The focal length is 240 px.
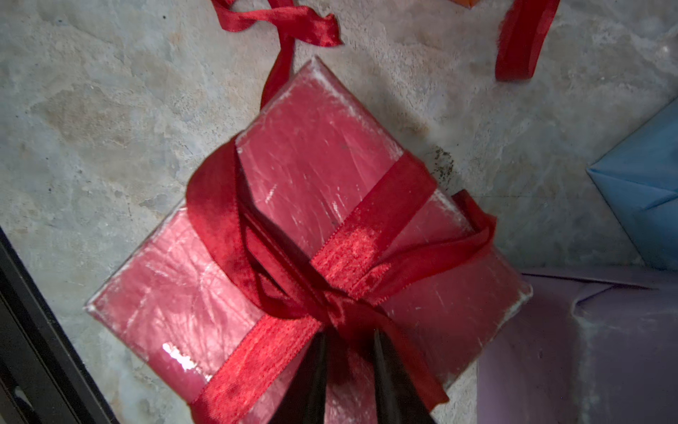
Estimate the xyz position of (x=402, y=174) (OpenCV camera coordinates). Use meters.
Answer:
(0.023, -0.013, 0.095)

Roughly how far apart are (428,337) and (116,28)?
0.834 ft

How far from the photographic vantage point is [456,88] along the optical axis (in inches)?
6.91

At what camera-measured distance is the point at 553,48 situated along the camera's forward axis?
0.179 meters

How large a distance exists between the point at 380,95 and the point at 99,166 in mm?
199

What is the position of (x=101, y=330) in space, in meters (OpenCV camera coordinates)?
(-0.167, 0.077, 0.163)

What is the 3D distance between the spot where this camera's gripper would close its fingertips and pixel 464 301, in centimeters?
5.2

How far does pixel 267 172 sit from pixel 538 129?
0.661 feet

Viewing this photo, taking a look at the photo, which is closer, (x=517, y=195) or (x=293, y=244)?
(x=293, y=244)

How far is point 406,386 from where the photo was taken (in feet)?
0.218

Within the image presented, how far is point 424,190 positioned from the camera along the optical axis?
3.80 inches

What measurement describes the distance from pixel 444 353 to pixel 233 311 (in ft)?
0.286

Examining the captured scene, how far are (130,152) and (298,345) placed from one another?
16.8 centimetres

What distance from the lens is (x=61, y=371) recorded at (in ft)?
0.527

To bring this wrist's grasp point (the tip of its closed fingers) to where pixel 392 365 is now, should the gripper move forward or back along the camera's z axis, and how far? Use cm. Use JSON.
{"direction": "back", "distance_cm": 2.0}

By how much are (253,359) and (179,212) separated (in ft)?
0.196

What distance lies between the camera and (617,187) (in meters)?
0.161

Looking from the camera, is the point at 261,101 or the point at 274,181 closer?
the point at 274,181

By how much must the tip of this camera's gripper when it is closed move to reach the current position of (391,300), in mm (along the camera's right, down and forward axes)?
(19, -16, 2)

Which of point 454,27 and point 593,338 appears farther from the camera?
point 454,27

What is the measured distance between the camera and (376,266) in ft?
0.312

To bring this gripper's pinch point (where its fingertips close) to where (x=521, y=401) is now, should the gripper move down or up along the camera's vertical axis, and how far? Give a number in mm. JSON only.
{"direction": "down", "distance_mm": 45}

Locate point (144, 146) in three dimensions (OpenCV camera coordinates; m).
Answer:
(-0.136, -0.040, 0.162)

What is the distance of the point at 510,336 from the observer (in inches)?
5.36

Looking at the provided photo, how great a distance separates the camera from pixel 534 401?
4.63 inches
